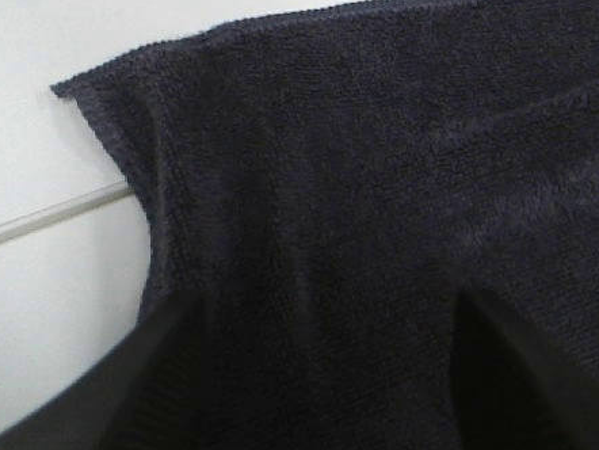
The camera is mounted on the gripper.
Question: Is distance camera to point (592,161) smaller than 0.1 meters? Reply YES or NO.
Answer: NO

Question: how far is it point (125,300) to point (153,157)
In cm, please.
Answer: around 3.8 centimeters

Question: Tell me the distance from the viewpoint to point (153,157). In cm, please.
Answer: around 17.8 centimeters

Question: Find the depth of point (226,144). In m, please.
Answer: around 0.180 meters

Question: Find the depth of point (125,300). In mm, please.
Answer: around 166 millimeters

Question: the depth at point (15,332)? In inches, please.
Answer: around 6.4 inches

